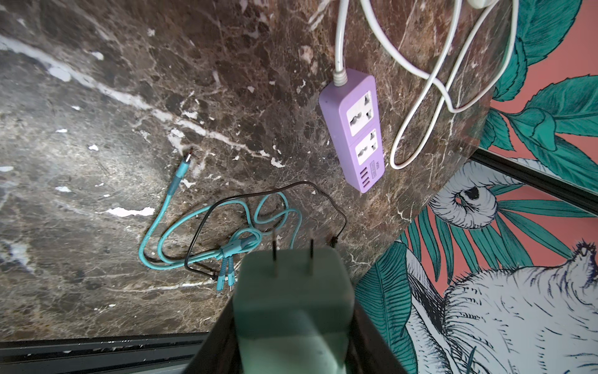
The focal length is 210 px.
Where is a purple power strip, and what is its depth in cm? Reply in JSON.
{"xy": [349, 102], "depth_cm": 20.2}
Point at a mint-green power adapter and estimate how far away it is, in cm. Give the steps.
Position in the image: (293, 299)
Edges: (233, 310), (353, 310)
Size in the image = 353 − 233 = 120 px
True size ≈ 3.9 cm
Distance = focal length × true size / size in the image = 210 × 3.9 / 120 = 6.8 cm
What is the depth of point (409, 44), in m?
0.254
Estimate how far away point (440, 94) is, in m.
0.356
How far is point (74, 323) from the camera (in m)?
0.191
